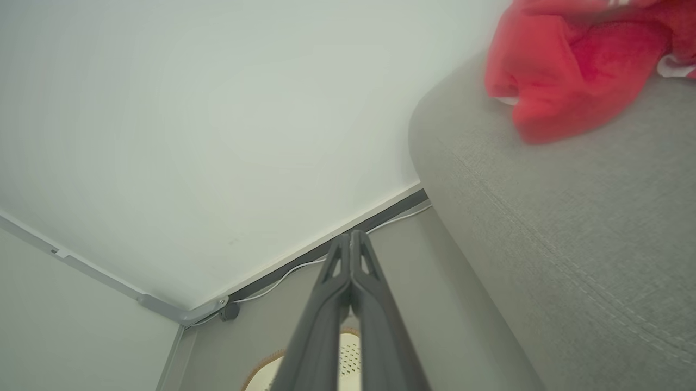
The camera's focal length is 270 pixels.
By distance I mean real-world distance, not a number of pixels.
### what is distance between pixel column 515, row 180 and pixel column 300, row 277
A rough figure will do.
Going straight from pixel column 515, row 180 to pixel column 300, row 277 covers 0.75 m.

### Which of the two, pixel column 191, row 164 or pixel column 302, row 27, is further from the camera?
Measured from the camera, the farther of pixel column 191, row 164 and pixel column 302, row 27 is pixel column 191, row 164.

### I'd like to know the distance between pixel column 223, row 258 and pixel column 302, row 27. A rough figure will do.
The segment joining pixel column 223, row 258 and pixel column 302, row 27 has a length of 0.69 m.

